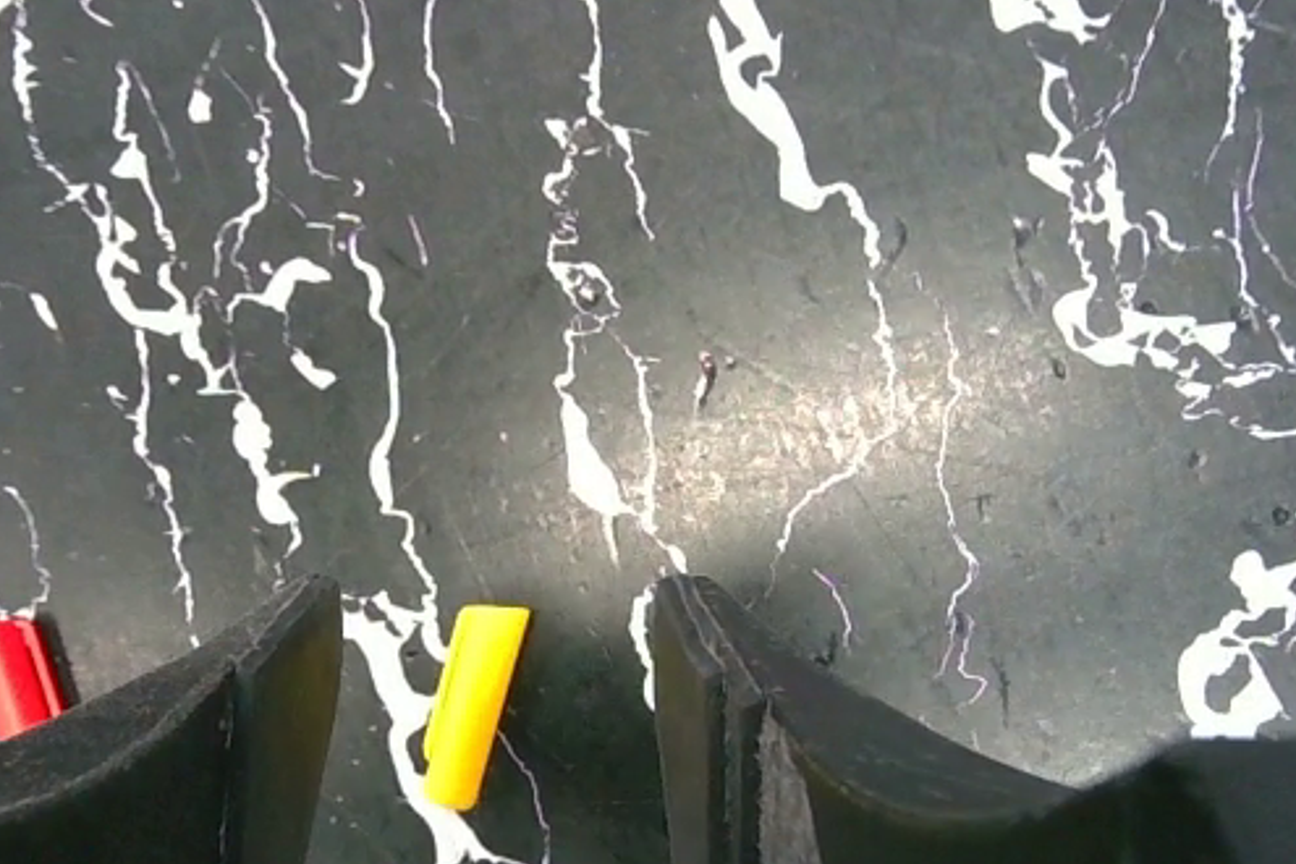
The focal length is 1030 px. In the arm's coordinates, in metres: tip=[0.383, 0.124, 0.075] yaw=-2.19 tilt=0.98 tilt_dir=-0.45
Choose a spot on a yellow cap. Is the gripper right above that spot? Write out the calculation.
Yellow cap: at (488, 637)
Spot straight below the gripper: (577, 585)
Error right in the picture ≈ -0.017 m
Error up in the picture ≈ -0.009 m
Picture right, in the arm's axes = (cos(yaw), sin(yaw)) = (cos(-2.19), sin(-2.19)) = (-0.580, -0.814)
Picture up, in the arm's axes = (-sin(yaw), cos(yaw)) = (0.814, -0.580)
Move = error right · picture right + error up · picture up = -0.017 · (-0.580, -0.814) + (-0.009) · (0.814, -0.580) = (0.003, 0.019) m
New position = tip + move = (0.383, 0.124) + (0.003, 0.019) = (0.386, 0.143) m
Length of the move = √(0.003² + 0.019²) = 0.019 m
Lined up (within 0.02 m)? 0.019 < 0.02, so yes
